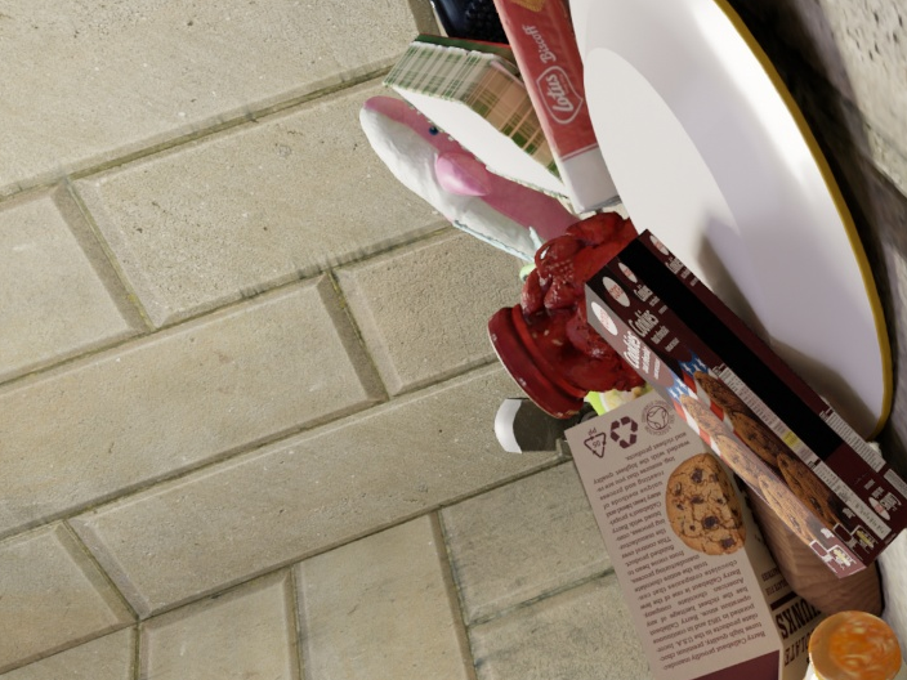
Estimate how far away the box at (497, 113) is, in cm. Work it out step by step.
Edges: (397, 61), (586, 213)
Physical span ≈ 16.1 cm
Span in the image = √((586 - 397)² + (213 - 61)²) = 243 px
Focal length ≈ 1180 px
Distance from the camera = focal length · physical span / span in the image = 1180 · 16.1 / 243 = 78.2 cm
